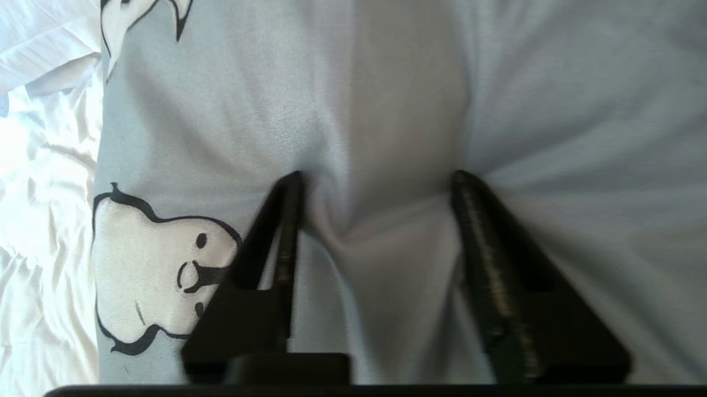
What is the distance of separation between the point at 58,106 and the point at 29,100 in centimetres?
10.6

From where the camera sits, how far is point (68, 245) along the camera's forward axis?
52.8 cm

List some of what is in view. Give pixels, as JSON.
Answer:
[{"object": "penguin pillow", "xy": [221, 138]}]

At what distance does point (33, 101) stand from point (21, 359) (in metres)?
0.439

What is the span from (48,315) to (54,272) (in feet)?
0.200

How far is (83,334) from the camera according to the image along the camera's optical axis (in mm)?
484

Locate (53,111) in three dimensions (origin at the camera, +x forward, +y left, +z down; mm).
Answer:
(605, 514, -151)

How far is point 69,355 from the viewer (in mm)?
487

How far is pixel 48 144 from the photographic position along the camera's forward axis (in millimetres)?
595

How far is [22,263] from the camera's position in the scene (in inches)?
22.37

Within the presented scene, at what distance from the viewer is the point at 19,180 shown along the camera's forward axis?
615 millimetres

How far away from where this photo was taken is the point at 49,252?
54.4 cm

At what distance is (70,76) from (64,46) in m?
0.070

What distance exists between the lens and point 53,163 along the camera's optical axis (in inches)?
22.82

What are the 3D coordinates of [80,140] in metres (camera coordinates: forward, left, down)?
(0.561, 0.434, -0.095)
